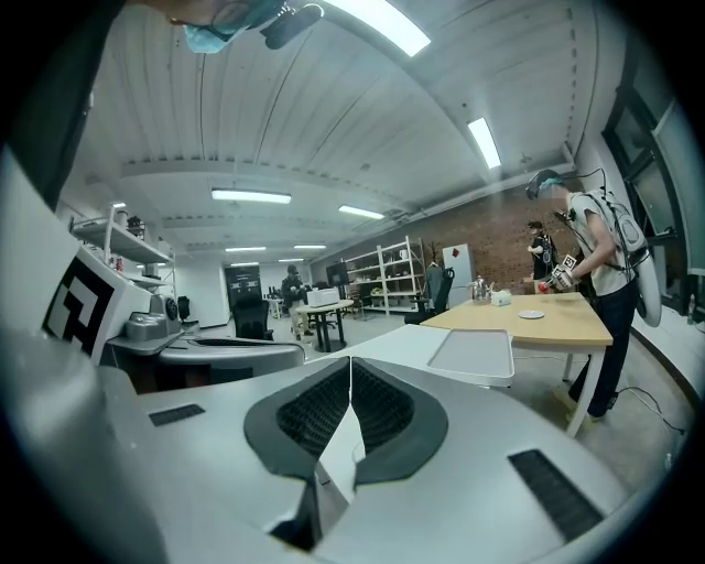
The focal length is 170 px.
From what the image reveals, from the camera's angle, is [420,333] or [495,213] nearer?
[420,333]

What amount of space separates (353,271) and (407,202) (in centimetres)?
272.3

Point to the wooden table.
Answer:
(572,314)

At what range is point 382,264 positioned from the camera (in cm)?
450.6

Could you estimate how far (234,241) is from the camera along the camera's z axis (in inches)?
182.12

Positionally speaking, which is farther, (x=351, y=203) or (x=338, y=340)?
(x=351, y=203)

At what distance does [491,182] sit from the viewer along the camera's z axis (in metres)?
2.575

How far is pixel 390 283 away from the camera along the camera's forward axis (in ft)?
16.436

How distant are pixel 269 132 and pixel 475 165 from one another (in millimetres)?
3013

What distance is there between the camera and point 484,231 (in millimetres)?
2954

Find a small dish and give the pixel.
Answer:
(532, 316)

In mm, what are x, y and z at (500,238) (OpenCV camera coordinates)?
(2976, -800, 2706)

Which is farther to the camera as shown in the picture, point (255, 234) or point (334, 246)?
point (334, 246)

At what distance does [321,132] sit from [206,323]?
6.987 metres

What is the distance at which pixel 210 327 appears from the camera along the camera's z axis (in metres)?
5.000

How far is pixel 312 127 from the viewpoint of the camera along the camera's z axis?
147.1cm

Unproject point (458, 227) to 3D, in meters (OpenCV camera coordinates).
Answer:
(2.394, -1.154, 3.378)

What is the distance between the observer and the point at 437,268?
3.349 metres

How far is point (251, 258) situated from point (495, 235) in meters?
7.683
